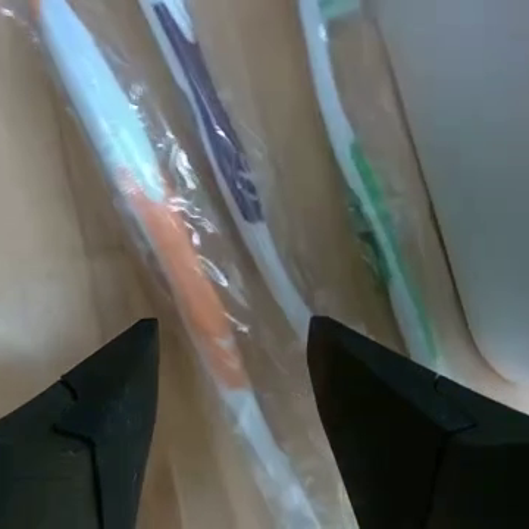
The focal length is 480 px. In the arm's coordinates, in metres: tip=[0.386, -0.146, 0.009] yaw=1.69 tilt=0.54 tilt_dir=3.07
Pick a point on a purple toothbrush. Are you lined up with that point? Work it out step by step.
Purple toothbrush: at (209, 109)
Going straight down, the gripper lands at: (233, 342)
Offset right in the picture ≈ -0.008 m
Offset up in the picture ≈ 0.062 m
Picture right, in the arm's axes = (cos(yaw), sin(yaw)) = (cos(1.69), sin(1.69)) = (-0.119, 0.993)
Picture up, in the arm's axes = (-sin(yaw), cos(yaw)) = (-0.993, -0.119)
Move = offset right * picture right + offset up * picture up = -0.008 * (-0.119, 0.993) + 0.062 * (-0.993, -0.119) = (-0.061, -0.015) m
New position = tip + move = (0.386, -0.146) + (-0.061, -0.015) = (0.325, -0.161) m
Distance to move = sqrt((-0.061)^2 + (-0.015)^2) = 0.063 m
Lined up (within 0.02 m)? 0.063 >= 0.02, so no
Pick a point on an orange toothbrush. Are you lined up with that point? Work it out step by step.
Orange toothbrush: at (171, 279)
Going straight down, the gripper lands at: (233, 342)
Offset right in the picture ≈ -0.016 m
Offset up in the picture ≈ 0.016 m
Picture right, in the arm's axes = (cos(yaw), sin(yaw)) = (cos(1.69), sin(1.69)) = (-0.119, 0.993)
Picture up, in the arm's axes = (-sin(yaw), cos(yaw)) = (-0.993, -0.119)
Move = offset right * picture right + offset up * picture up = -0.016 * (-0.119, 0.993) + 0.016 * (-0.993, -0.119) = (-0.014, -0.018) m
New position = tip + move = (0.386, -0.146) + (-0.014, -0.018) = (0.372, -0.164) m
Distance to move = sqrt((-0.014)^2 + (-0.018)^2) = 0.023 m
Lined up (within 0.02 m)? 0.023 >= 0.02, so no
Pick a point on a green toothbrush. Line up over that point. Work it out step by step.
Green toothbrush: at (369, 221)
Going straight down, the gripper lands at: (233, 342)
Offset right in the picture ≈ 0.036 m
Offset up in the picture ≈ 0.033 m
Picture right, in the arm's axes = (cos(yaw), sin(yaw)) = (cos(1.69), sin(1.69)) = (-0.119, 0.993)
Picture up, in the arm's axes = (-sin(yaw), cos(yaw)) = (-0.993, -0.119)
Move = offset right * picture right + offset up * picture up = 0.036 * (-0.119, 0.993) + 0.033 * (-0.993, -0.119) = (-0.037, 0.032) m
New position = tip + move = (0.386, -0.146) + (-0.037, 0.032) = (0.349, -0.114) m
Distance to move = sqrt((-0.037)^2 + 0.032^2) = 0.049 m
Lined up before the move (within 0.02 m)? 0.049 >= 0.02, so no
